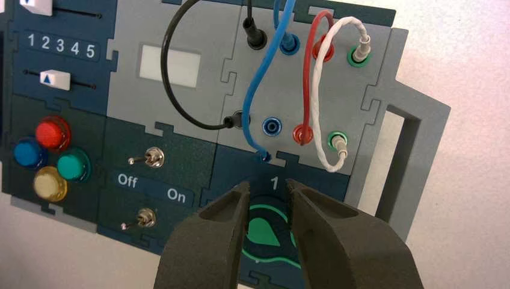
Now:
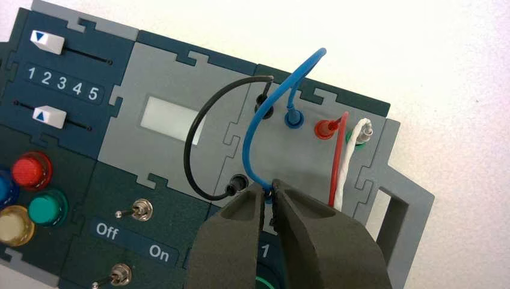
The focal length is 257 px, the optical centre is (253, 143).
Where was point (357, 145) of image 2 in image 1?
[360, 62]
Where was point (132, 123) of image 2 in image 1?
[131, 75]
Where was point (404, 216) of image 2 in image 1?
[416, 132]
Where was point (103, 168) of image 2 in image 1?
[113, 123]
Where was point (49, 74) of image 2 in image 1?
[46, 38]
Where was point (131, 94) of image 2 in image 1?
[125, 46]
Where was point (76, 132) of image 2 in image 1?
[83, 91]
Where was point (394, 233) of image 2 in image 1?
[406, 152]
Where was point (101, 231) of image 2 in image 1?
[122, 181]
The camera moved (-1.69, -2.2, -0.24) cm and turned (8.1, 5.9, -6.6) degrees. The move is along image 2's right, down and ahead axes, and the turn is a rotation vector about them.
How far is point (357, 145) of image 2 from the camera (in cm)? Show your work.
In image 1: (360, 62)
Lens distortion: small
Corrected for the turn = (360, 62) rotated by (-8.1, -5.9, 6.6) degrees = (333, 113)
Shift in y = 113 - 145 = -32 px
Pixels from centre = 113 - 143 = -30 px
Depth = (focal length × move down - pixels from centre × move ahead) / shift = (257 × (-2.2) - (-30) × (-0.24)) / (-32) = (-565.4 - 7.2) / (-32) = -572.6 / (-32) = 17.9 cm
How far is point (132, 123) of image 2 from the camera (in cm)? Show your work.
In image 1: (131, 75)
Lens distortion: small
Corrected for the turn = (131, 75) rotated by (-8.1, -5.9, 6.6) degrees = (108, 95)
Shift in y = 95 - 123 = -28 px
Pixels from centre = 95 - 143 = -48 px
Depth = (focal length × move down - pixels from centre × move ahead) / shift = (257 × (-2.2) - (-48) × (-0.24)) / (-28) = (-565.4 - 11.52) / (-28) = -576.92 / (-28) = 20.6 cm
